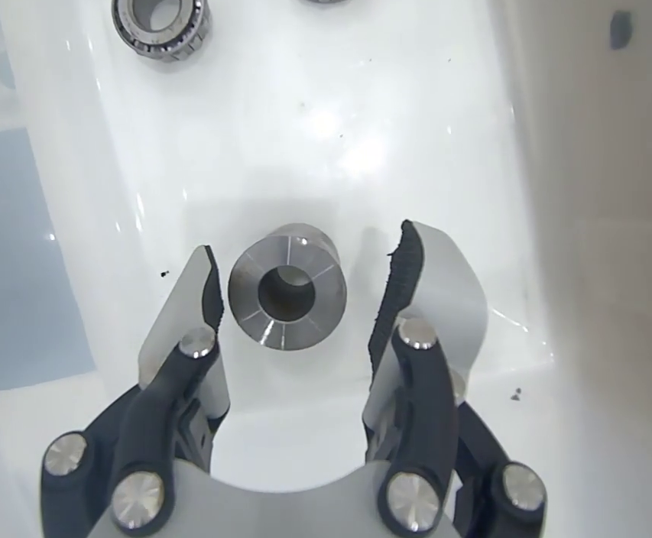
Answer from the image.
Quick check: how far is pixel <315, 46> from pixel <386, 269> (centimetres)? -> 9.8 cm
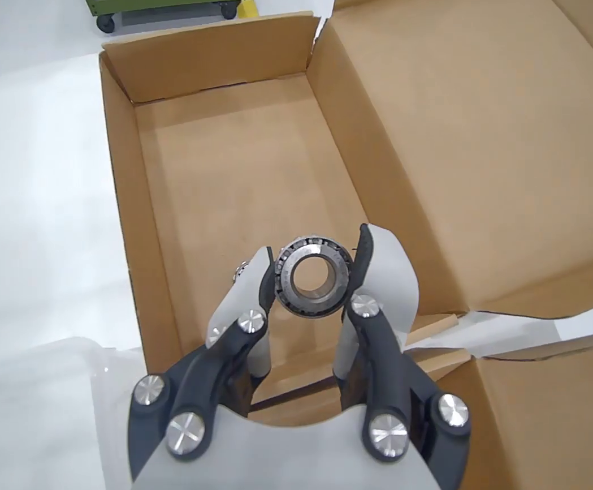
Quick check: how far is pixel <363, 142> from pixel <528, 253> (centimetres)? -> 16.1 cm
